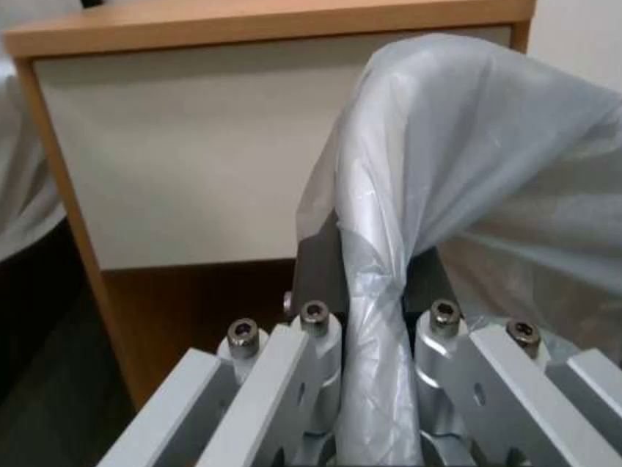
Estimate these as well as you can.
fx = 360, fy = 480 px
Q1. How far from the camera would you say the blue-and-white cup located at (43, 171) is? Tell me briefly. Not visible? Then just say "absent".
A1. absent

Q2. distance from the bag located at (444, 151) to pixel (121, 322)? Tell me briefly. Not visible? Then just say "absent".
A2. I'd say 37.0 centimeters.

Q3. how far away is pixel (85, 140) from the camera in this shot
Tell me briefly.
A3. 29.6 centimeters or so.

